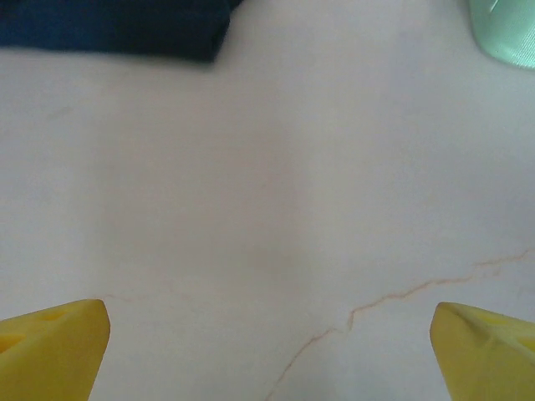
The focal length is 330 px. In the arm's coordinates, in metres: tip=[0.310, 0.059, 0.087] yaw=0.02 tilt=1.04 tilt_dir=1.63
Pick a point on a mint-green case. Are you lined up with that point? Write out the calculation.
Mint-green case: pixel (502, 22)
Spot straight below the gripper: (278, 354)
Error right in the image ≈ 0.166 m
Error up in the image ≈ 0.217 m
Image right, in the arm's axes = (cos(yaw), sin(yaw)) = (cos(0.02), sin(0.02)) = (1.000, 0.020)
Image up, in the arm's axes = (-sin(yaw), cos(yaw)) = (-0.020, 1.000)
Move = error right × image right + error up × image up = 0.166 × (1.000, 0.020) + 0.217 × (-0.020, 1.000) = (0.162, 0.220) m
New position = tip + move = (0.310, 0.059) + (0.162, 0.220) = (0.472, 0.279) m
Distance to move = √(0.162² + 0.220²) = 0.273 m
Lined up (within 0.02 m)? 0.273 ≥ 0.02, so no
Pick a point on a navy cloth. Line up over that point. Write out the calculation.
Navy cloth: pixel (182, 28)
Spot straight below the gripper: (278, 354)
Error right in the image ≈ -0.077 m
Error up in the image ≈ 0.245 m
Image right, in the arm's axes = (cos(yaw), sin(yaw)) = (cos(0.02), sin(0.02)) = (1.000, 0.020)
Image up, in the arm's axes = (-sin(yaw), cos(yaw)) = (-0.020, 1.000)
Move = error right × image right + error up × image up = -0.077 × (1.000, 0.020) + 0.245 × (-0.020, 1.000) = (-0.082, 0.243) m
New position = tip + move = (0.310, 0.059) + (-0.082, 0.243) = (0.228, 0.302) m
Distance to move = √((-0.082)² + 0.243²) = 0.256 m
Lined up before the move (within 0.02 m)? 0.256 ≥ 0.02, so no
